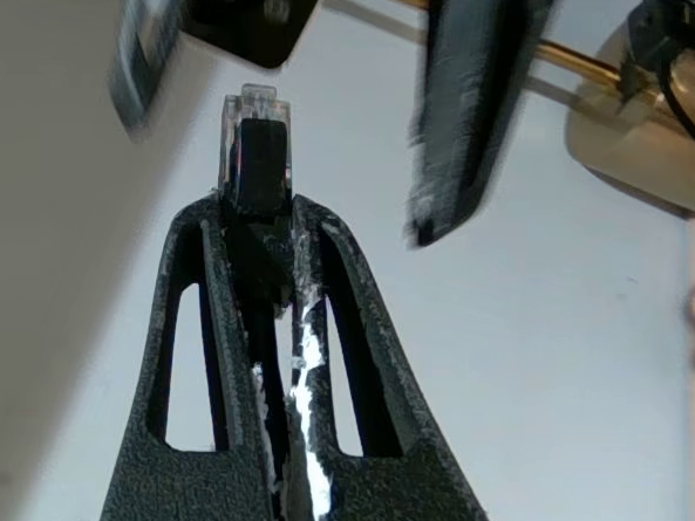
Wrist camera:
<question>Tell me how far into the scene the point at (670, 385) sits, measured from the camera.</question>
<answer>The point at (670, 385) lies at roughly 20.9 inches from the camera.</answer>
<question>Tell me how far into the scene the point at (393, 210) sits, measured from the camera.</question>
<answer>The point at (393, 210) lies at roughly 19.8 inches from the camera.</answer>
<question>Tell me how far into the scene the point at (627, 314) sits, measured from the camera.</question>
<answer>The point at (627, 314) lies at roughly 21.3 inches from the camera.</answer>
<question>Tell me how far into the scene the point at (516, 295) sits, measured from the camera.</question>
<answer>The point at (516, 295) lies at roughly 20.1 inches from the camera.</answer>
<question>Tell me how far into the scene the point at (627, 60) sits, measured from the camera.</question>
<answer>The point at (627, 60) lies at roughly 21.4 inches from the camera.</answer>
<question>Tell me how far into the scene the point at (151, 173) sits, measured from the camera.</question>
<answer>The point at (151, 173) lies at roughly 17.5 inches from the camera.</answer>
